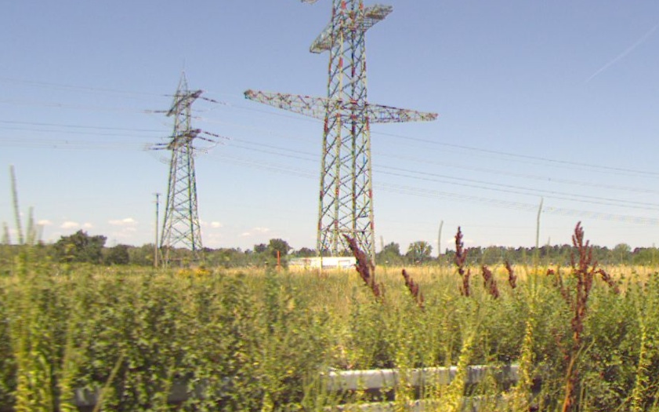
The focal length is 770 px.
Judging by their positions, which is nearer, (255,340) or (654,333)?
(255,340)

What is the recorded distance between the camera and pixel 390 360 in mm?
4468

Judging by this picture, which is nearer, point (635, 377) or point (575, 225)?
point (575, 225)

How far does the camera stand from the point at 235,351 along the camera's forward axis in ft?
13.8

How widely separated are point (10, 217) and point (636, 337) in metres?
3.92

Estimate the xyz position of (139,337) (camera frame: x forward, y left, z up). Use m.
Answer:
(3.99, 0.95, -0.65)

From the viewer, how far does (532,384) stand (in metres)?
5.01

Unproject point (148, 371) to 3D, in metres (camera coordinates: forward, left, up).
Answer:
(3.95, 0.90, -0.80)

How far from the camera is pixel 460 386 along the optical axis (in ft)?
14.6

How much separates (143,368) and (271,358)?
64 cm

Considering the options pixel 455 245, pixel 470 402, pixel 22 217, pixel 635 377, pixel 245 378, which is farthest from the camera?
pixel 455 245

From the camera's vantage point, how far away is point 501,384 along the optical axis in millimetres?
5057

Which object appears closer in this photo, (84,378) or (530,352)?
(84,378)

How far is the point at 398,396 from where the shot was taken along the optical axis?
451 centimetres

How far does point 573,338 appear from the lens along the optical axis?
499 centimetres

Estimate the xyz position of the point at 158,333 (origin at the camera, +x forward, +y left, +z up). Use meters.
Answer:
(4.10, 0.88, -0.64)

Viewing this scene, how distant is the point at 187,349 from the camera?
163 inches

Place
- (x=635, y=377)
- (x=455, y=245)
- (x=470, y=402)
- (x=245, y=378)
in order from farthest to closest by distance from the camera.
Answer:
(x=455, y=245), (x=635, y=377), (x=470, y=402), (x=245, y=378)

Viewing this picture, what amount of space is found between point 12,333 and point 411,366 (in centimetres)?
201

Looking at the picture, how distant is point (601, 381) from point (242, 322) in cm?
248

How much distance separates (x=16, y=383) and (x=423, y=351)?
7.70ft

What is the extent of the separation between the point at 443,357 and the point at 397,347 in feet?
1.02

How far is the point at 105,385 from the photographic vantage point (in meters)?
3.90
